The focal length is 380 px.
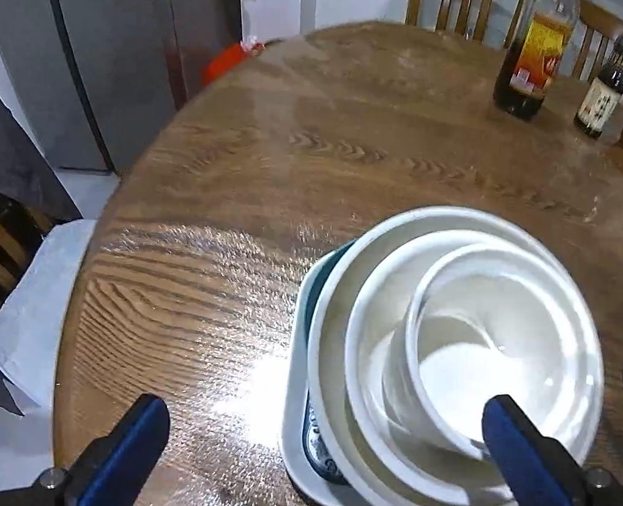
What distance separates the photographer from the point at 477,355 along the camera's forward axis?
15.2 centimetres

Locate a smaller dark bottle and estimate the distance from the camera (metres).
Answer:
[604, 93], 0.334 metres

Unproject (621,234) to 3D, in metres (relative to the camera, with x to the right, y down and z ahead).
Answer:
(0.309, -0.028, 0.283)

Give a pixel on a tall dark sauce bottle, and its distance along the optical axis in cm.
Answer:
(537, 44), 30.5 cm

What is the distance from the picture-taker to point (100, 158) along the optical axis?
53.15 inches

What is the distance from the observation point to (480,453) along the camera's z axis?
100mm

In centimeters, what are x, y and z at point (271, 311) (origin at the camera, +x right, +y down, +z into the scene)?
(-2.4, 3.5, 22.5)

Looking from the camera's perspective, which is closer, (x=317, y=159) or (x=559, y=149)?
(x=317, y=159)

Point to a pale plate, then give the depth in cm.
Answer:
[295, 460], 15.7 cm

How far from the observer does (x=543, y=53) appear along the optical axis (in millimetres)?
308

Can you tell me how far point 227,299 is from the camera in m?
0.229

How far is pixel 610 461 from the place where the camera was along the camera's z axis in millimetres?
159

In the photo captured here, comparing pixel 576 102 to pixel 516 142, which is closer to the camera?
pixel 516 142

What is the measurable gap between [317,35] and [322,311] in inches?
19.81

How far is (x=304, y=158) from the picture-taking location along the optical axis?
0.313 meters

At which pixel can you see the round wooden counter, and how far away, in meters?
(219, 209), 0.275 meters

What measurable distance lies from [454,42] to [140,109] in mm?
1017

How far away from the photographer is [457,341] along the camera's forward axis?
0.507ft

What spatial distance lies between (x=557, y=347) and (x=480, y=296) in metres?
0.043

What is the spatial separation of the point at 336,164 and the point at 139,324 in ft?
0.647

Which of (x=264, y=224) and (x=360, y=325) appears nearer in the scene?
(x=360, y=325)
